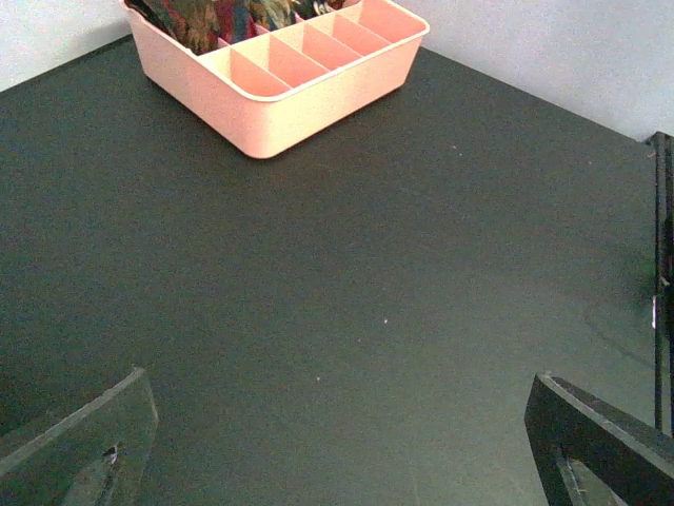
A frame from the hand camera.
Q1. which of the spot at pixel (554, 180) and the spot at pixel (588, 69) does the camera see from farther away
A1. the spot at pixel (588, 69)

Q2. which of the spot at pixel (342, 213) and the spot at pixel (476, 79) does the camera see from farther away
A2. the spot at pixel (476, 79)

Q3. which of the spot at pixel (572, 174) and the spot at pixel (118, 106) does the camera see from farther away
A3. the spot at pixel (572, 174)

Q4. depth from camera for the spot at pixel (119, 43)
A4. 53.2 cm

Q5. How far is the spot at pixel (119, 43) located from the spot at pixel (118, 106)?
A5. 13.7 cm

